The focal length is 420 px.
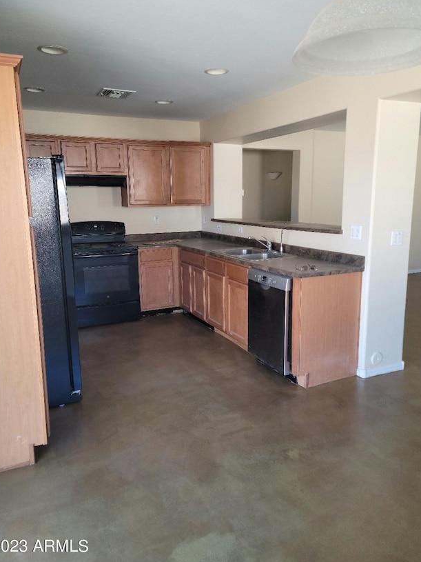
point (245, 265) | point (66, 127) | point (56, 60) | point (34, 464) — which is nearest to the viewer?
point (34, 464)

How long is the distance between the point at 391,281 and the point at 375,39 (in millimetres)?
2236

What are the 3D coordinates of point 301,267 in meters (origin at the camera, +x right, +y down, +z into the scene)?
(0.71, -0.11, 3.29)

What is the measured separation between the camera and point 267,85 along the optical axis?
12.2 feet

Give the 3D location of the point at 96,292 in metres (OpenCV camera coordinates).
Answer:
(-1.28, 0.13, 4.68)

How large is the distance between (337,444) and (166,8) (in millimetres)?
2605

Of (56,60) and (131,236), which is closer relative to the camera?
(56,60)

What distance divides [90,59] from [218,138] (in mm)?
2348

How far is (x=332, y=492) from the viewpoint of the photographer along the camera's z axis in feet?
6.73

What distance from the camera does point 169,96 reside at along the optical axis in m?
4.13

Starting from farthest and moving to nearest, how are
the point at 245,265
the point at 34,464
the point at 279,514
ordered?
the point at 245,265, the point at 34,464, the point at 279,514

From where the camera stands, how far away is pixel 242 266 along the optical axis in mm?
3769

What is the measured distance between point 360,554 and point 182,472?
3.05 ft

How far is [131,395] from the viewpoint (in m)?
3.11

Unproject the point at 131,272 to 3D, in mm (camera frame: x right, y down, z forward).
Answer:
(-916, -104, 4843)

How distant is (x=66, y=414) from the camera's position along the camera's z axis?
9.41 feet

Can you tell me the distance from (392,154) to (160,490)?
2.69m

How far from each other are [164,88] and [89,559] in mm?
3572

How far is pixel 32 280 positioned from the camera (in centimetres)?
220

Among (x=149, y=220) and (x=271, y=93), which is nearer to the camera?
(x=271, y=93)

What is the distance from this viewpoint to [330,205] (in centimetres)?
684

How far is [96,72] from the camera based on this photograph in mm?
3280

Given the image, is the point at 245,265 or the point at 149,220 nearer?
the point at 245,265
